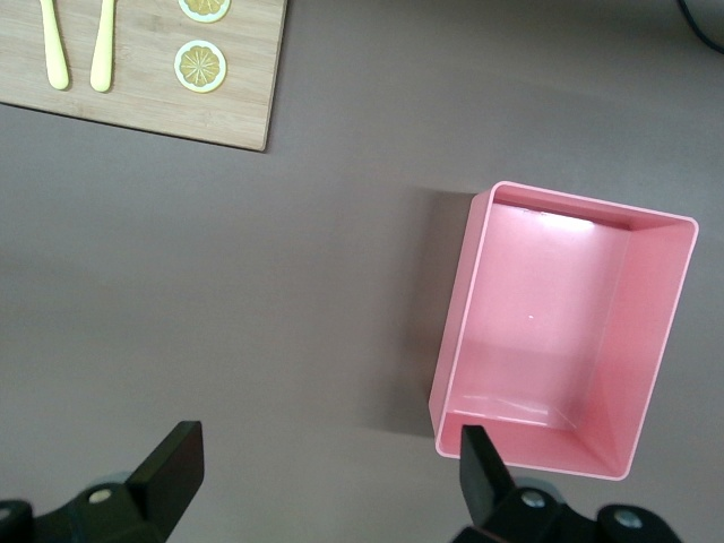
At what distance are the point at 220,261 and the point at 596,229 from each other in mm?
502

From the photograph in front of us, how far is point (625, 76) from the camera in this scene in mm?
557

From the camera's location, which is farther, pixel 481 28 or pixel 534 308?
pixel 534 308

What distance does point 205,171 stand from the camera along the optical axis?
1.811 feet

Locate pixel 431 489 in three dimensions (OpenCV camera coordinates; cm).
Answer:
(9.7, 31.3, 63.1)

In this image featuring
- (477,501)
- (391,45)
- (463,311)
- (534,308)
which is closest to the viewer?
(477,501)

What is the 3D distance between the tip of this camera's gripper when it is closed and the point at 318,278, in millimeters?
422

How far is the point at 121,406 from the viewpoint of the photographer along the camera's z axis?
0.593 m

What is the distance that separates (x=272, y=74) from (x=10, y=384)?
0.534m

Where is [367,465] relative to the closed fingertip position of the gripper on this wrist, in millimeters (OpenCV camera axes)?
(14, 214, 458)

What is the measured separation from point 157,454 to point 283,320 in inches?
18.25

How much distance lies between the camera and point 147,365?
58.6 cm

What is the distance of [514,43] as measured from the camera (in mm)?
546

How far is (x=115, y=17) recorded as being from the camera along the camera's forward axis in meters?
0.512

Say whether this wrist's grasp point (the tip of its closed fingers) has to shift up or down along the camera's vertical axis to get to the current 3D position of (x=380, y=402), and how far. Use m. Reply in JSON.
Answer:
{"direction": "down", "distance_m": 0.119}

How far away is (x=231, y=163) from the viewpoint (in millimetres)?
552

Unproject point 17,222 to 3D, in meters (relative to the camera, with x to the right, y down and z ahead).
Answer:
(-0.440, -0.065, 0.549)

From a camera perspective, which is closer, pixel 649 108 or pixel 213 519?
pixel 649 108

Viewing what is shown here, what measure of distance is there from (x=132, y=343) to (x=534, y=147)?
1.932ft

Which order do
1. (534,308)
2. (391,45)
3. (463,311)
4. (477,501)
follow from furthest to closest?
(534,308) → (391,45) → (463,311) → (477,501)

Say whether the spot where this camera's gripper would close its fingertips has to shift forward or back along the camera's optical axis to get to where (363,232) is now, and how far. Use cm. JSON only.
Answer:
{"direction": "forward", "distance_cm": 40.9}

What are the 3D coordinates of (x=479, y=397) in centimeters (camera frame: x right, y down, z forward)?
(16.0, 17.4, 61.3)

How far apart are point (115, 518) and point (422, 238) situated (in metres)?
0.510

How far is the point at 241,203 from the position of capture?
56.0 centimetres

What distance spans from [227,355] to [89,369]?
186 mm

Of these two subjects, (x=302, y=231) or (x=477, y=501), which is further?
(x=302, y=231)

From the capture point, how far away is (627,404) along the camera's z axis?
1.786 ft
